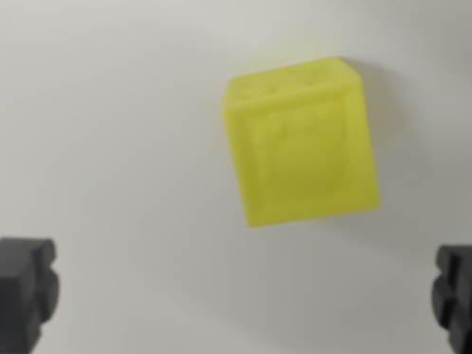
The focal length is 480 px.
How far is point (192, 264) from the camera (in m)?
0.263
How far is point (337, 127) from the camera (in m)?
0.189
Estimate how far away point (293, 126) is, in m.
0.190
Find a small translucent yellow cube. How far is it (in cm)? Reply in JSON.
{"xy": [296, 121], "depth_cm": 18.9}
